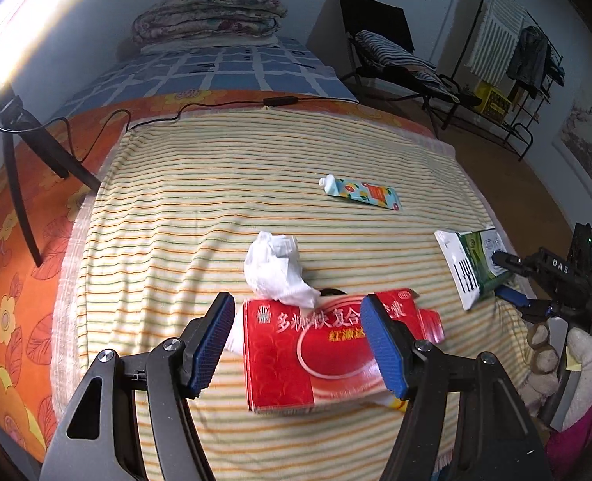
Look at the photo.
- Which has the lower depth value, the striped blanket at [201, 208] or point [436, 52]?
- The striped blanket at [201, 208]
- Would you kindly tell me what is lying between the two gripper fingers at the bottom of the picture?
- A red box
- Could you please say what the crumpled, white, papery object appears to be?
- A crumpled tissue
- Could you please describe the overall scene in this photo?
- A black gripper with blue pads is held over a bed-like surface covered with striped cloth, on which a few packaged items and a crumpled white tissue are lying. Another gripper reaches in from the right, near a gloved hand. Behind them are folded bedding, a dark chair and a rack with hanging clothes.
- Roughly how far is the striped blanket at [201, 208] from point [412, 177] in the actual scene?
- 294 mm
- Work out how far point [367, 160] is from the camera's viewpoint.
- 322 mm
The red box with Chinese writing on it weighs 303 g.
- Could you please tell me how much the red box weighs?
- 303 g
